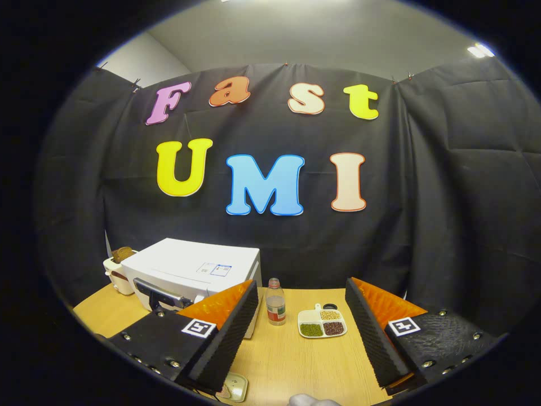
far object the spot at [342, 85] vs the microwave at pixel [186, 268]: The spot at [342, 85]
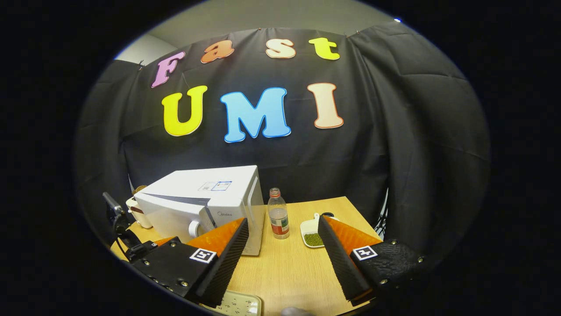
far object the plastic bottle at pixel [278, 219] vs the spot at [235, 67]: The spot at [235, 67]
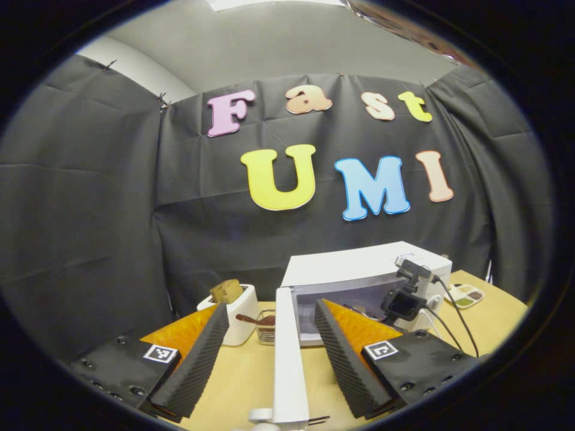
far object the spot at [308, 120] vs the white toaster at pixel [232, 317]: The spot at [308, 120]
